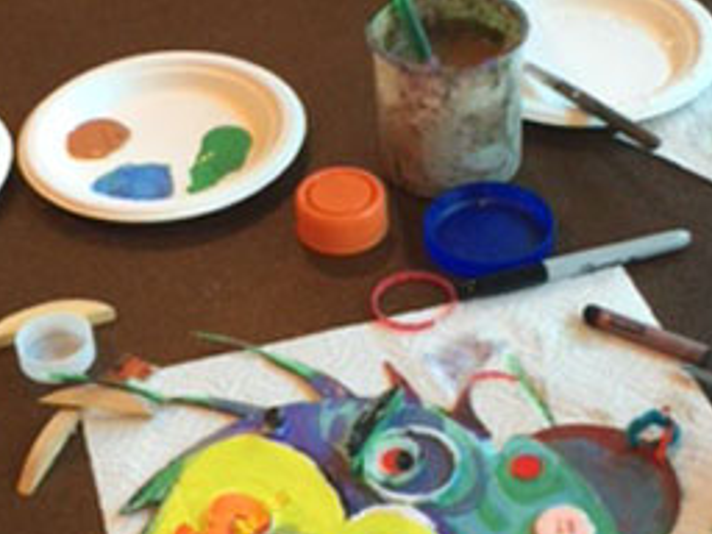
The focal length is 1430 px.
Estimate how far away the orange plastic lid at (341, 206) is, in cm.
92.7
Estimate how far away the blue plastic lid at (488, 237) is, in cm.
92.6
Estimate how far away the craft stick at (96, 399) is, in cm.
84.0
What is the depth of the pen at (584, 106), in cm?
98.7
